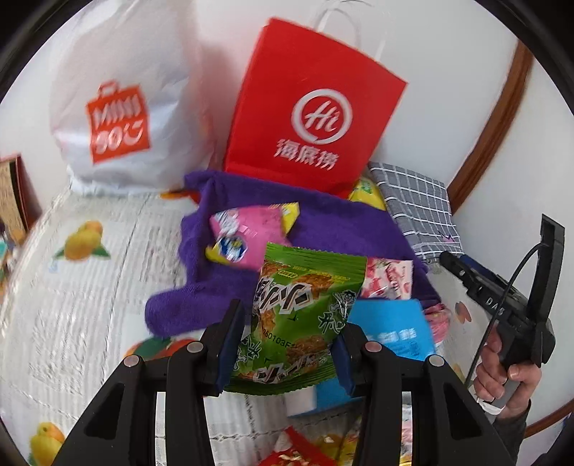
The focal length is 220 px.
1. Can you tell me whether the green snack packet at (x=305, y=315) or the blue box at (x=391, y=333) is closer to the camera?
the green snack packet
2. Tell me the distance from the viewpoint to the white Miniso plastic bag at (x=118, y=118). A rough figure will do.
roughly 17 cm
3. Tell me how far into the scene the spot at (x=426, y=237) sits, measured from the camera. A rough figure will do.
roughly 39 cm
4. How far away from the viewer does the spot at (x=235, y=250) sit? A rough figure will do.
roughly 20 cm
5. which one closer to camera, the spot at (x=437, y=109) or the spot at (x=370, y=107)?
the spot at (x=370, y=107)
6. From where this photo was taken, how far away is the spot at (x=393, y=286)? A rough figure will do.
roughly 26 cm
7. What's the distance to the spot at (x=381, y=273) from the camera position? A rough figure will do.
roughly 27 cm
